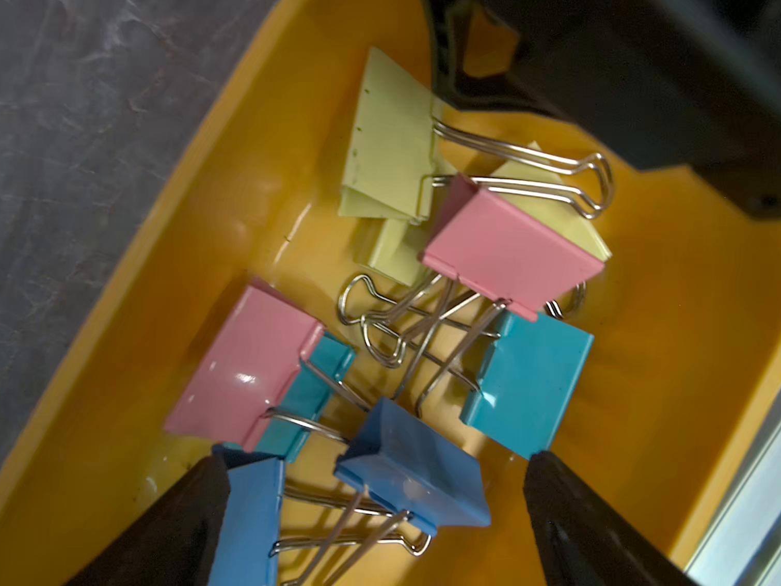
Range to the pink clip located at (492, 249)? 11.9 centimeters.
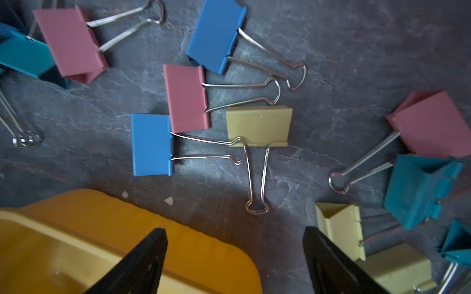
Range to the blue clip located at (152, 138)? 14.8 centimeters.
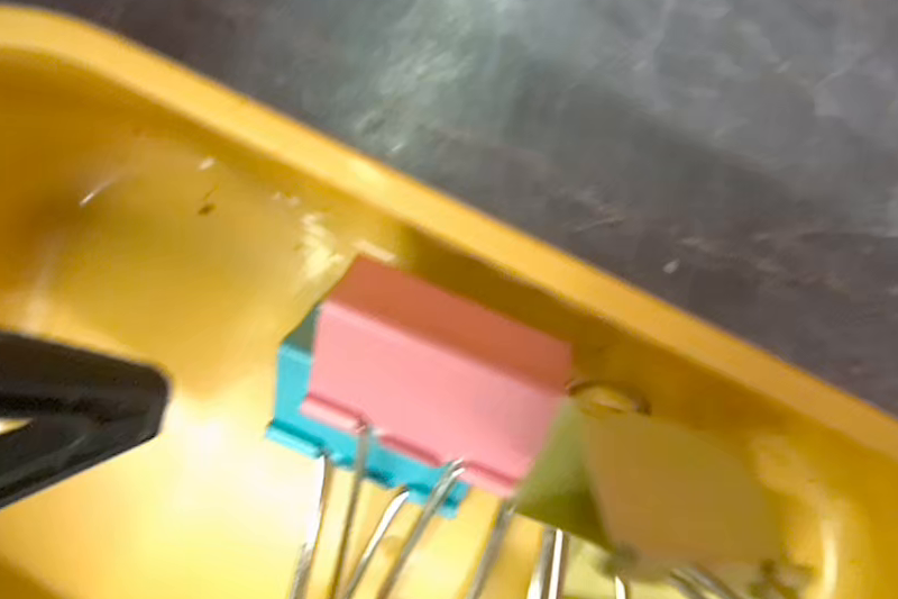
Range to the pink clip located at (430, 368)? 15.2 centimeters.
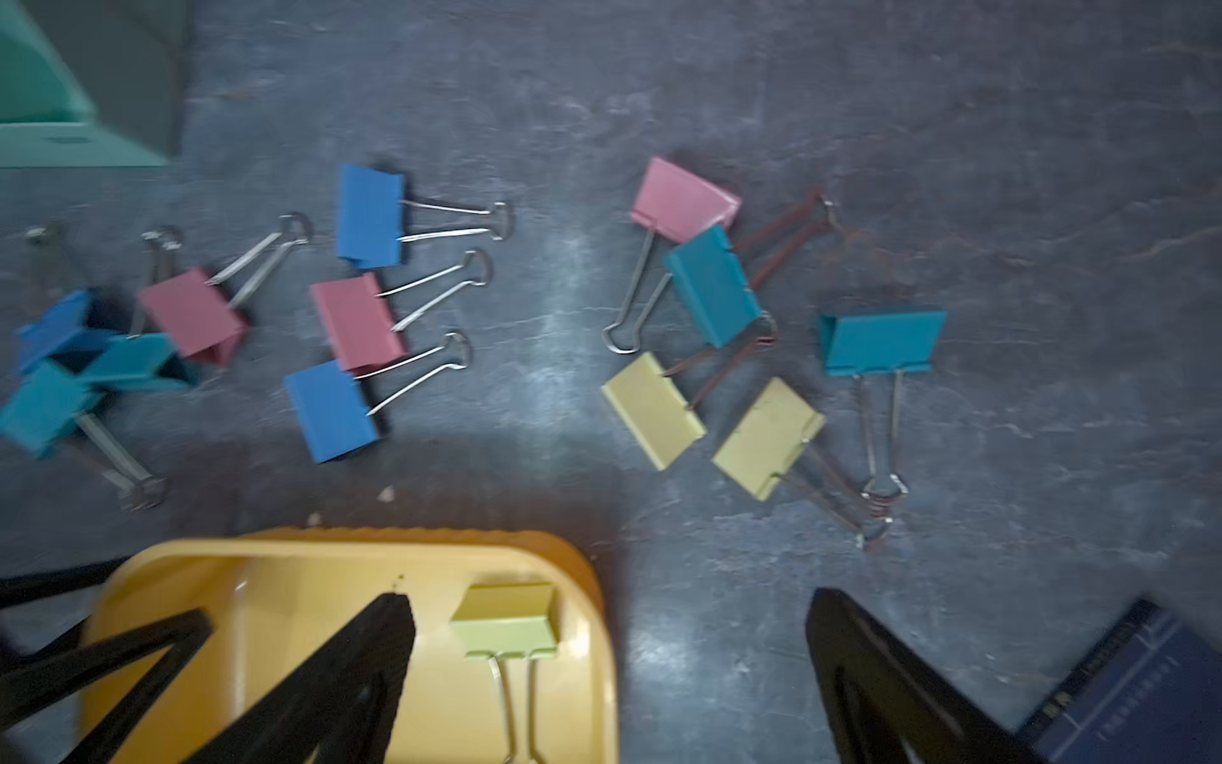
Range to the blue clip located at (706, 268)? 21.9 centimeters.
